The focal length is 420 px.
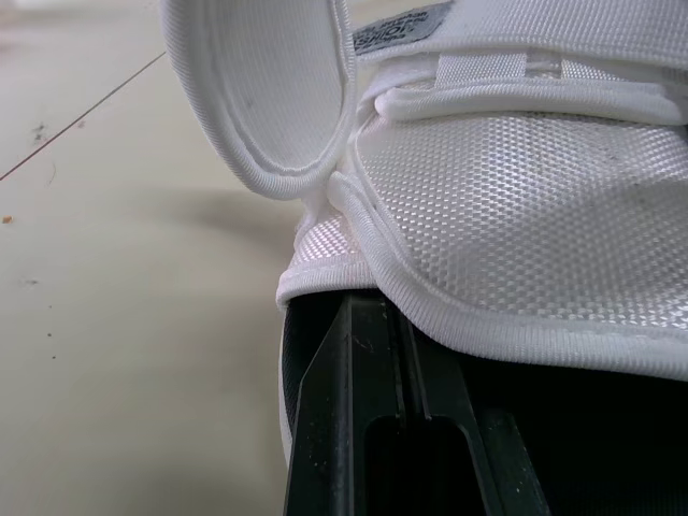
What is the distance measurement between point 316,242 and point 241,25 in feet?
0.133

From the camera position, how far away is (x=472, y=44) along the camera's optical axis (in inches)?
3.57

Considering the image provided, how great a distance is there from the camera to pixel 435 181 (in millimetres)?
79

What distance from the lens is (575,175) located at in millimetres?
76

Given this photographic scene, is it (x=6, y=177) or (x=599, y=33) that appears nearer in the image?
(x=599, y=33)

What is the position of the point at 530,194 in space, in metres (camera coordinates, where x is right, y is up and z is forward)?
(0.033, 0.012, 0.074)

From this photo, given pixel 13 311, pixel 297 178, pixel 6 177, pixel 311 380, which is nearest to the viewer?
pixel 311 380

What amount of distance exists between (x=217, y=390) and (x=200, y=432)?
0.012m

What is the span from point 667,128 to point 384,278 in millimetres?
67

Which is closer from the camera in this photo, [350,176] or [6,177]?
[350,176]

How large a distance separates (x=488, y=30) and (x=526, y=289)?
60 millimetres

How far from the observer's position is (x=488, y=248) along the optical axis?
0.069 m

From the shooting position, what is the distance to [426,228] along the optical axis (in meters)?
0.073

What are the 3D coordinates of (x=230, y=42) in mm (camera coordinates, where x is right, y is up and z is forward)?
(-17, 32, 61)

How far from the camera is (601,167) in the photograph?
7.7 cm

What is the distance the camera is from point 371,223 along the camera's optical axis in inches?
3.07

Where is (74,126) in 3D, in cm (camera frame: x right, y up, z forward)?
(-14.9, 7.4, 23.0)

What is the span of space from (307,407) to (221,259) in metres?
0.100

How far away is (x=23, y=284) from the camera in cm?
14.8

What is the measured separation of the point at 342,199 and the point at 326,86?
25 millimetres

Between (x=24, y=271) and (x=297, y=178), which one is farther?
(x=24, y=271)

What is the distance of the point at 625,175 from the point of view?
75 mm

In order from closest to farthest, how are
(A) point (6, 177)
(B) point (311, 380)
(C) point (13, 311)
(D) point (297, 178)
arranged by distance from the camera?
(B) point (311, 380) → (D) point (297, 178) → (C) point (13, 311) → (A) point (6, 177)
